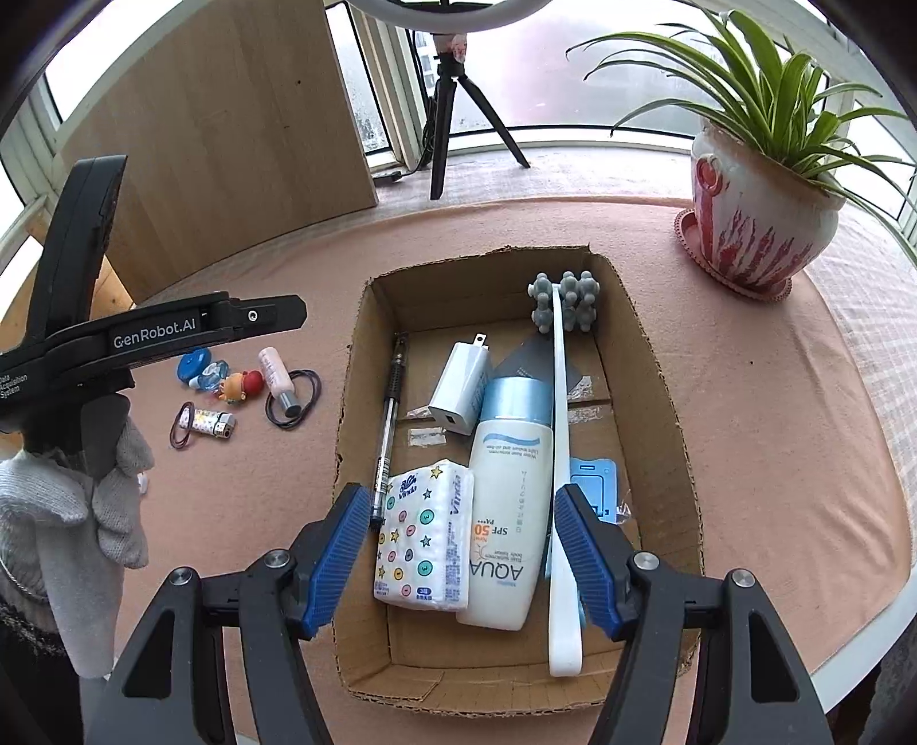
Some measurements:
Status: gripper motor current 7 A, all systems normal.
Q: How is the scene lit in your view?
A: The scene is brightly lit by daylight coming through the windows.
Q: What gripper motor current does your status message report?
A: 7 A
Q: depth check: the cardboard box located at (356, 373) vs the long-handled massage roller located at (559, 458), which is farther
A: The cardboard box
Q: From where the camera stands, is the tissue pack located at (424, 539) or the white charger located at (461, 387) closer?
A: The tissue pack
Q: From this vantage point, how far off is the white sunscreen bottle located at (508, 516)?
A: 17 cm
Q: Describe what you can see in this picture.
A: An open cardboard box holding a pen, a white charger, a tissue pack, a sunscreen bottle and a long white-handled tool sits on a pinkish-tan surface near windows, with a potted plant, some small items and a gloved hand with a second gripper around it.
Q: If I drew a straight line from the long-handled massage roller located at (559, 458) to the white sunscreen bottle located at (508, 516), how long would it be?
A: 4 cm
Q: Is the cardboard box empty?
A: No, the cardboard box has several items in it.
